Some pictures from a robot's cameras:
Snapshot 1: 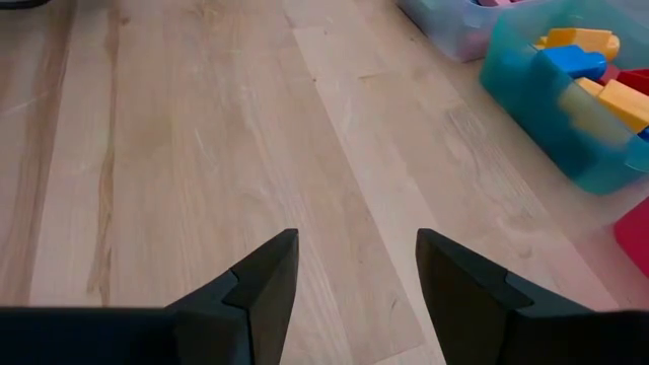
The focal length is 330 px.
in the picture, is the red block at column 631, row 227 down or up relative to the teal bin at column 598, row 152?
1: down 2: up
1
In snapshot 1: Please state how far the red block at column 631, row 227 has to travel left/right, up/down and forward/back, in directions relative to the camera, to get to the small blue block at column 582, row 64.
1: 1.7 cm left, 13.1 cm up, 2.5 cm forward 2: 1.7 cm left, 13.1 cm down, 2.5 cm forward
1
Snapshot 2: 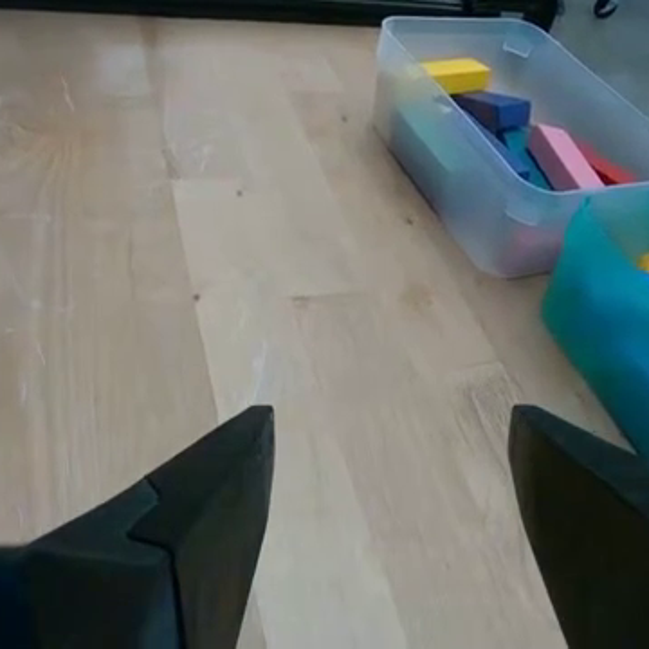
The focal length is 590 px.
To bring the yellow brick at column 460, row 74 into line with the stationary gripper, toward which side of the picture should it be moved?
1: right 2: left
2
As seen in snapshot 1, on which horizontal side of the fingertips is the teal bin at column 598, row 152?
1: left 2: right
2
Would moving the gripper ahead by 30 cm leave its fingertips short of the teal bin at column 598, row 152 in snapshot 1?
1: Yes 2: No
2
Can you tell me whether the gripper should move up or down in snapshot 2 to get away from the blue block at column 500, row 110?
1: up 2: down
2
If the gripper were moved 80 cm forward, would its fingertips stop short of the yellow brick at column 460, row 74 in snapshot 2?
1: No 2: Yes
1
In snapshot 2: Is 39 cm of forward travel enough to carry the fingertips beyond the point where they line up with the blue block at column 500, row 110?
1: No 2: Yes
2
